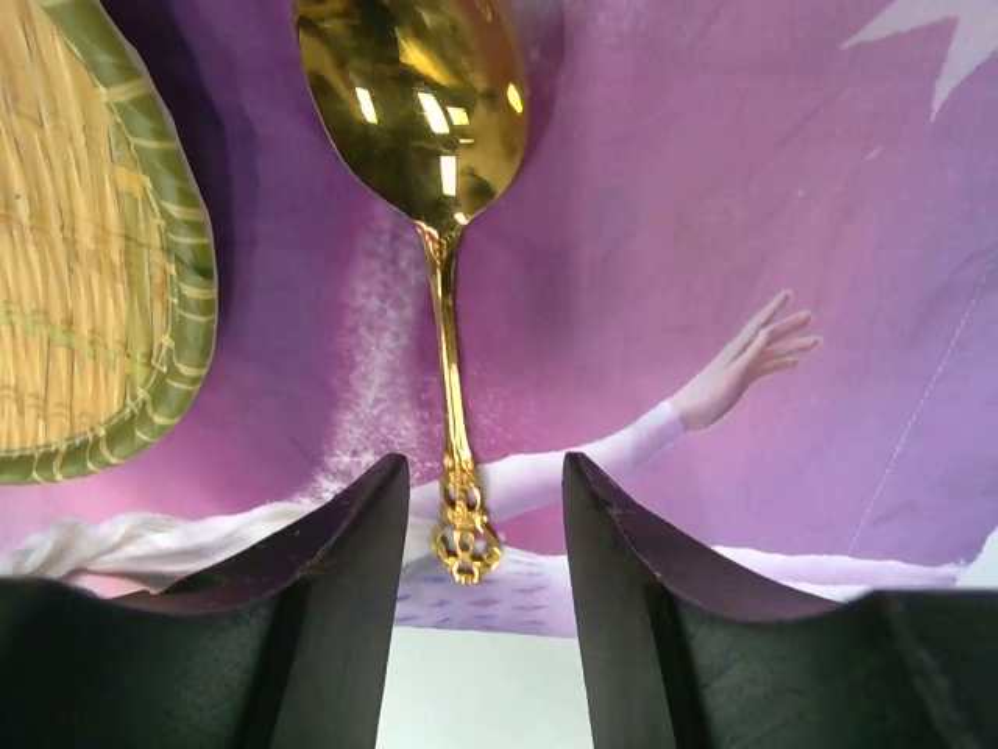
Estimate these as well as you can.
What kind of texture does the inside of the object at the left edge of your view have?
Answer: A woven, straw-like texture
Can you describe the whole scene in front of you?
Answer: A shiny gold spoon with an ornate handle lies on a purple and pink printed cloth, its handle end between my two dark gripper fingers. To the left is part of a woven basket or tray with a green rim. The cloth's print includes an outstretched arm and hand, and a white surface shows below its edge.
Does the hand's line of travel pass the spoon @ (421, 110) at a distance of 1.2 inches or less? Return a boolean.
Answer: False
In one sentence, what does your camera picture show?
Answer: It shows a gold spoon on a purple printed cloth beside a green-rimmed woven basket or tray, with my dark gripper fingers at the bottom.
